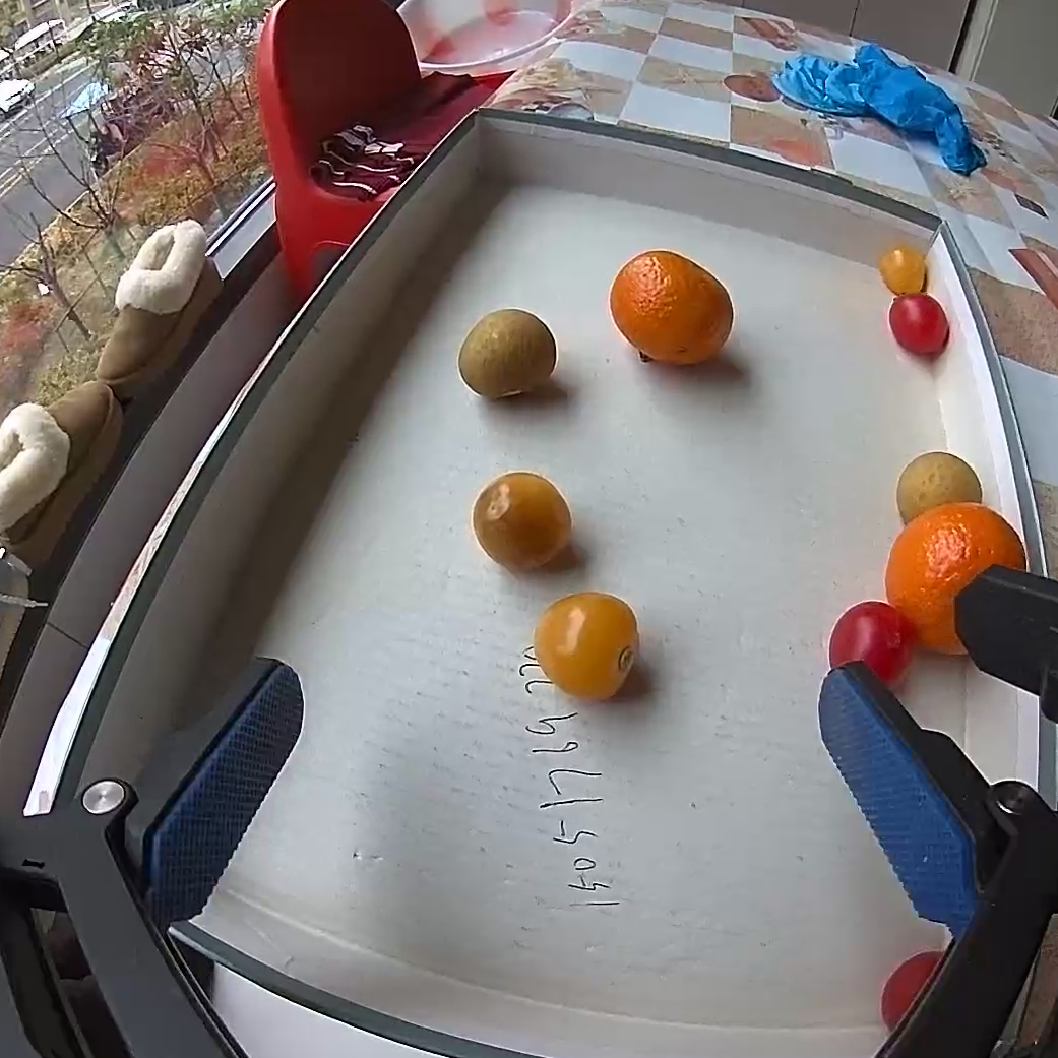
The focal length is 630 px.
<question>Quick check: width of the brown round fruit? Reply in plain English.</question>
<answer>The brown round fruit: about 2.7 centimetres.</answer>
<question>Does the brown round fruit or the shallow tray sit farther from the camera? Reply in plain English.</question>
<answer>The shallow tray, I'd say.</answer>
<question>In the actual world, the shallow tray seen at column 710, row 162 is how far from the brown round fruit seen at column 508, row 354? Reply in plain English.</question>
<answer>Around 13.6 centimetres.</answer>
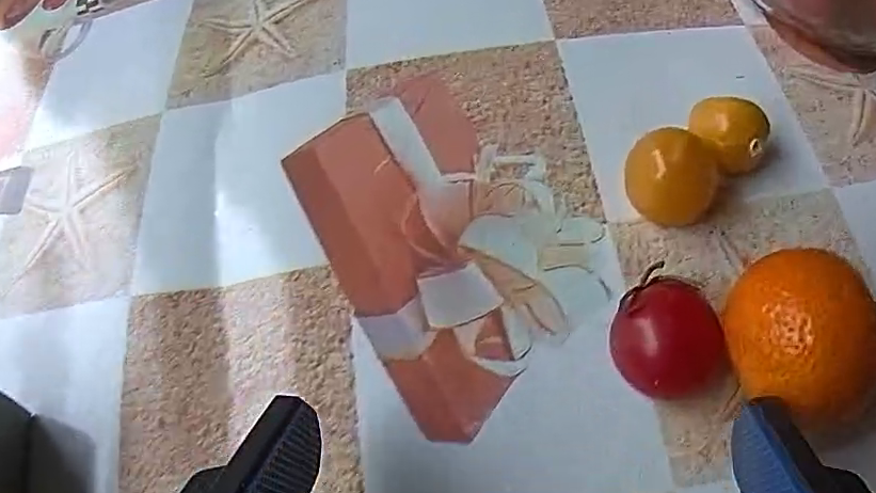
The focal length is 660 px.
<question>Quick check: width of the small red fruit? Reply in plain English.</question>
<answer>The small red fruit: about 2.5 centimetres.</answer>
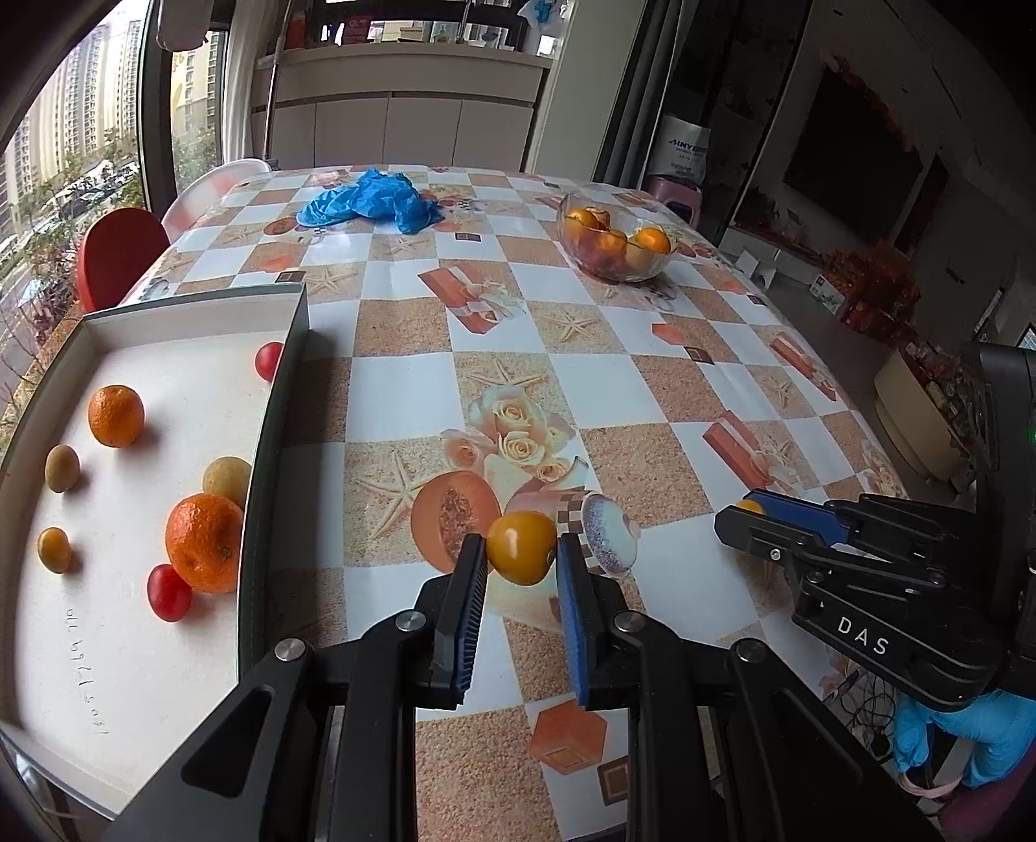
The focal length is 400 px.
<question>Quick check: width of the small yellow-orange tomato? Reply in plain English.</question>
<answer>The small yellow-orange tomato: about 2.0 centimetres.</answer>
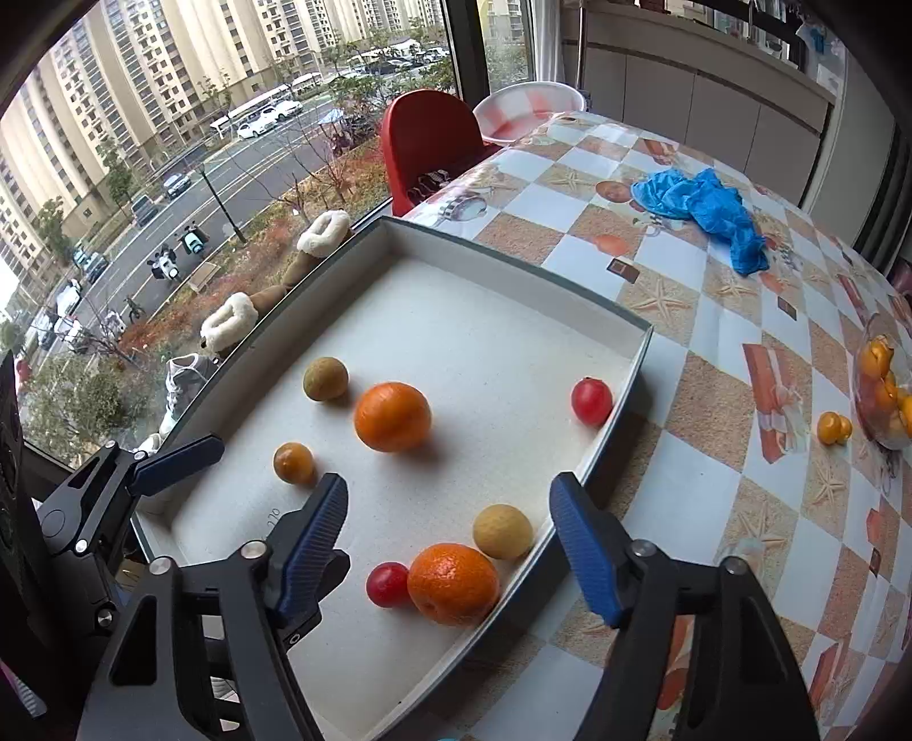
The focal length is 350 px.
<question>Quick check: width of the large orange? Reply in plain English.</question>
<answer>The large orange: about 3.8 centimetres.</answer>
